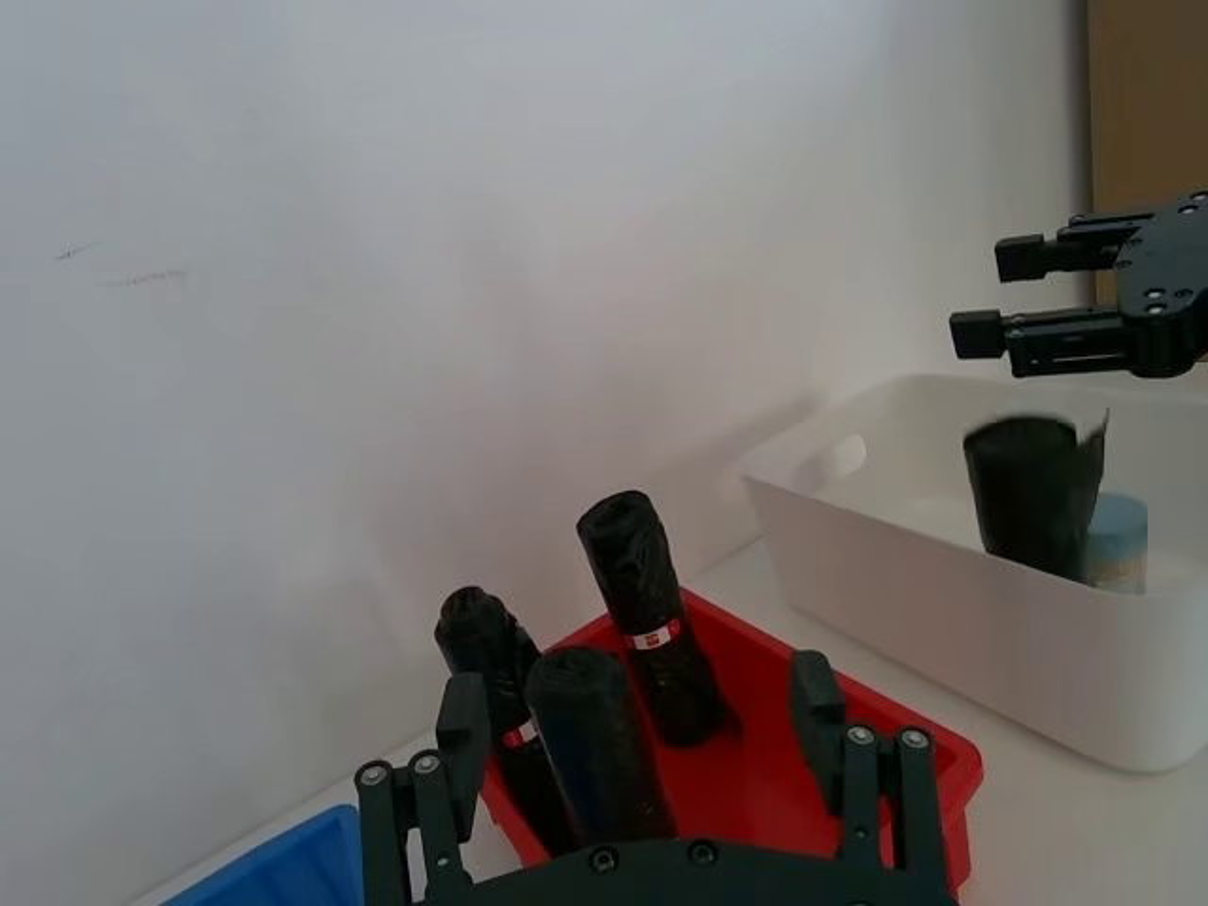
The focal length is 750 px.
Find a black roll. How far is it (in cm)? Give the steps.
Position in the image: (580, 693)
Edge pixels: (554, 764), (645, 733)
Apparent size = sqrt((645 - 554)**2 + (764 - 733)**2) = 96 px
Actual size ~ 3.8 cm
Distance from the camera = focal length * actual size / apparent size = 750 * 3.8 / 96 = 29.7 cm
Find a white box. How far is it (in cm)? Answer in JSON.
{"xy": [903, 580], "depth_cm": 41.8}
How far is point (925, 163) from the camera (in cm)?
67.5
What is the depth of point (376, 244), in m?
0.470
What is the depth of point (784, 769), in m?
0.417
